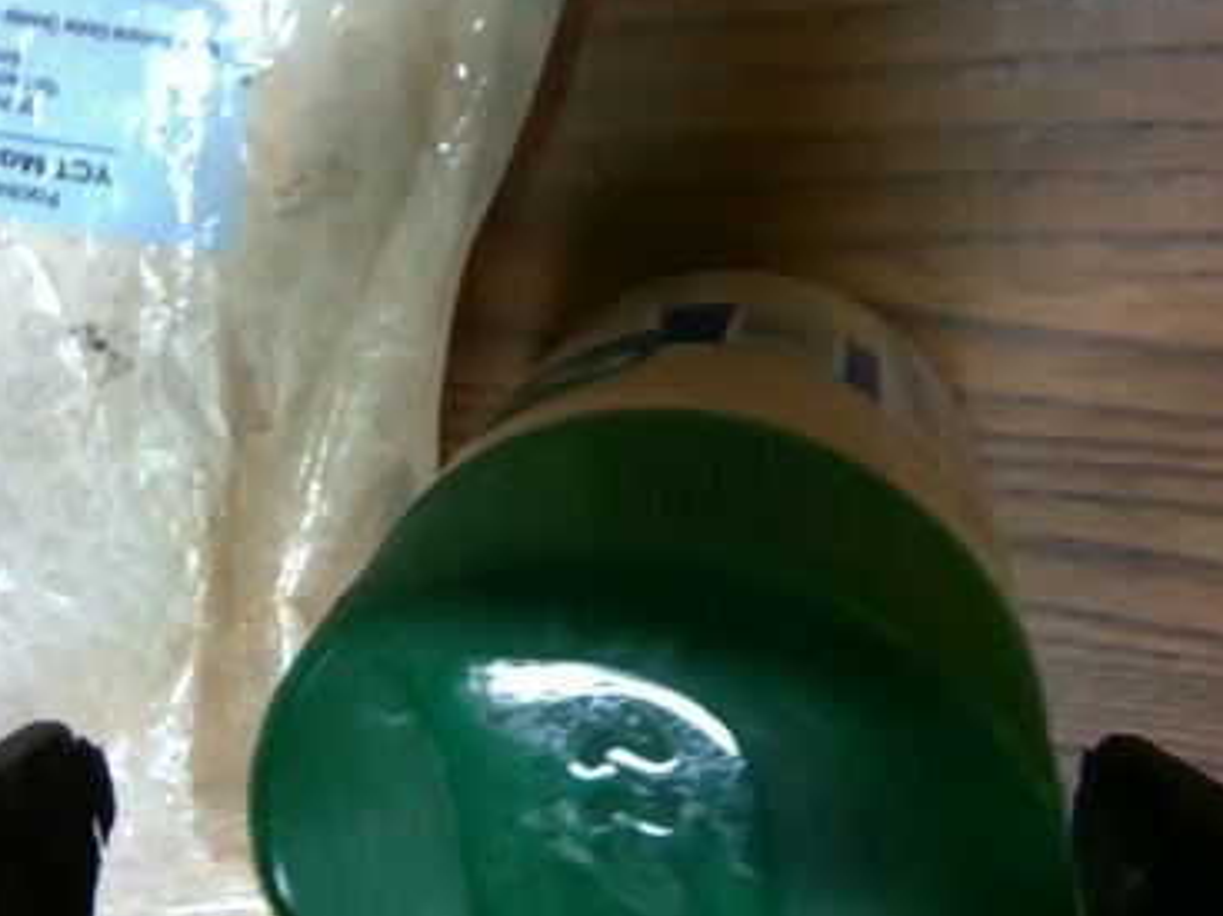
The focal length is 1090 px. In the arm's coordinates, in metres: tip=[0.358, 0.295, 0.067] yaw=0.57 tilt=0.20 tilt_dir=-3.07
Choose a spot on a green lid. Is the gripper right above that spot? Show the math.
Green lid: at (661, 767)
Spot straight below the gripper: (608, 788)
Offset right in the image: about 0.007 m
Offset up in the image: about 0.015 m
Image right, in the arm's axes = (cos(yaw), sin(yaw)) = (cos(0.57), sin(0.57)) = (0.842, 0.540)
Image up, in the arm's axes = (-sin(yaw), cos(yaw)) = (-0.540, 0.842)
Move = offset right * image right + offset up * image up = 0.007 * (0.842, 0.540) + 0.015 * (-0.540, 0.842) = (-0.002, 0.016) m
New position = tip + move = (0.358, 0.295) + (-0.002, 0.016) = (0.356, 0.311) m
Length of the move = sqrt((-0.002)^2 + 0.016^2) = 0.016 m
Lined up (within 0.02 m)? 0.016 < 0.02, so yes
